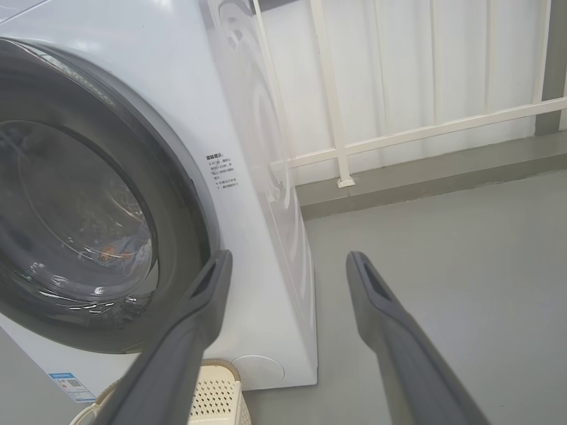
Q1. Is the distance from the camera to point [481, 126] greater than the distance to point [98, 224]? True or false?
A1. true

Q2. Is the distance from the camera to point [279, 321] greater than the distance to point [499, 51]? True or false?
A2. false

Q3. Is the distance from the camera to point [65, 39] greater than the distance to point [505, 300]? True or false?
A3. false

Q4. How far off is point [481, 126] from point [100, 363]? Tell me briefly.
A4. They're about 161.1 centimeters apart.

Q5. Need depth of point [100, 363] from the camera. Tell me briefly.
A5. Close to 57.0 centimeters.

